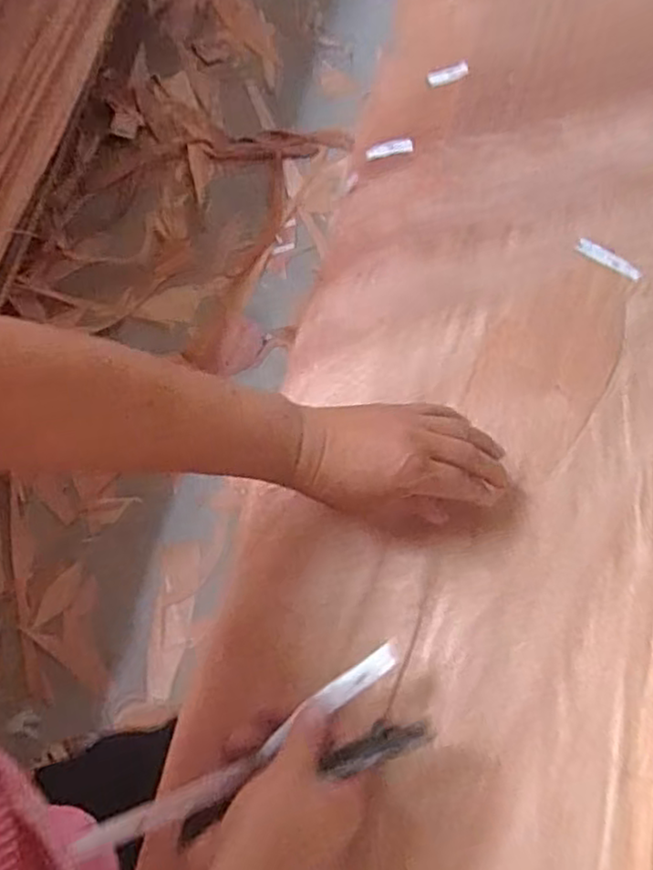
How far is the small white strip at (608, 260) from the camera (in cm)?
55.4
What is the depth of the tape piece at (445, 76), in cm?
64.3
